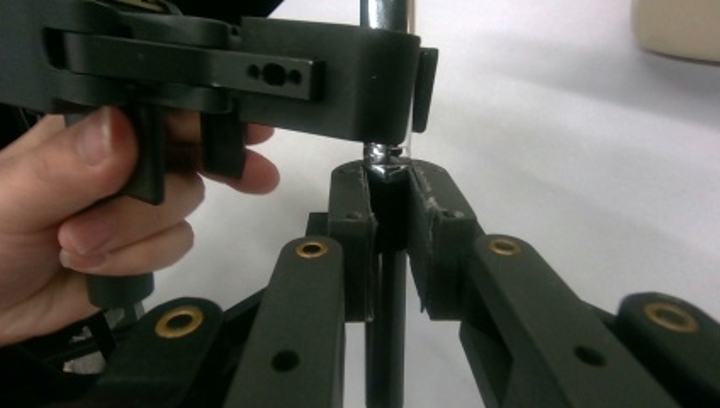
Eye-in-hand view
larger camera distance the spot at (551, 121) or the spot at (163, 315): The spot at (551, 121).
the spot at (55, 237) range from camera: 13.2 centimeters.
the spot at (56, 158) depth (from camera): 10.8 centimeters.
